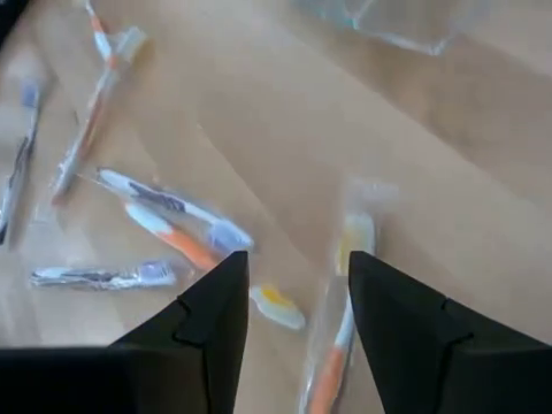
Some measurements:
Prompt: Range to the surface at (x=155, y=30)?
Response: 33.4 cm

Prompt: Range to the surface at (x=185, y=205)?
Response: 26.0 cm

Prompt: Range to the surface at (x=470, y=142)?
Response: 17.6 cm

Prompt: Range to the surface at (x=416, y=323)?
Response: 6.9 cm

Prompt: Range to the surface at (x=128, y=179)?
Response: 30.1 cm

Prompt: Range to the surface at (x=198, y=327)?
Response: 6.3 cm

